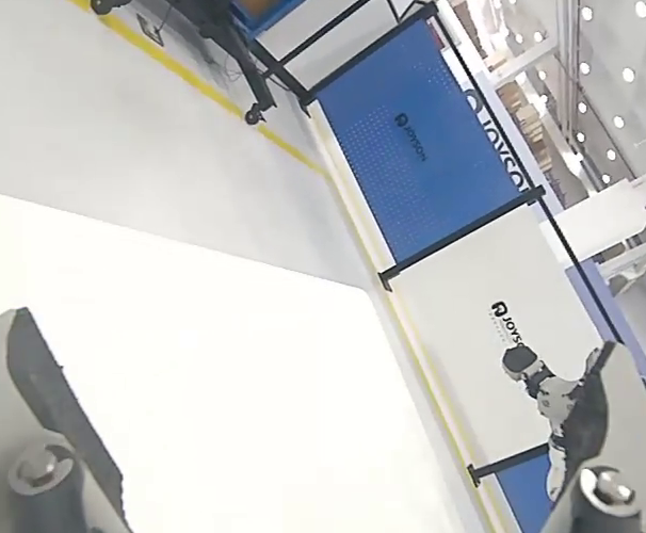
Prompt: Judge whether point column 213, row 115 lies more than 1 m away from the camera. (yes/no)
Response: Yes

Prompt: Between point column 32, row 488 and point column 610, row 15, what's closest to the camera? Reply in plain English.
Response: That would be point column 32, row 488.

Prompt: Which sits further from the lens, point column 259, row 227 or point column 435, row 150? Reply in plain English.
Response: It's point column 435, row 150.

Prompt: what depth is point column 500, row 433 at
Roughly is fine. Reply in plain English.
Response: It's 3.1 m away.

